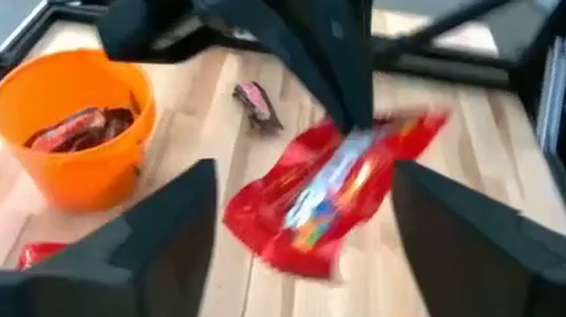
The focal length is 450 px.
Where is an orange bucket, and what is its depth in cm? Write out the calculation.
Position in the image: (68, 81)
Endpoints: (37, 59), (135, 188)
Apparent span = √((135 - 37)² + (188 - 59)²) = 162 px
Physical span ≈ 16.7 cm
Distance from the camera = focal length × physical span / apparent span = 450 × 16.7 / 162 = 46.4 cm
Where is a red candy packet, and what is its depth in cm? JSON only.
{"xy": [297, 210], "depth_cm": 16.9}
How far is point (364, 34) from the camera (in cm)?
18.4
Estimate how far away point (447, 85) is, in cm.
67.8
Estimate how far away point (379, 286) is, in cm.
43.6
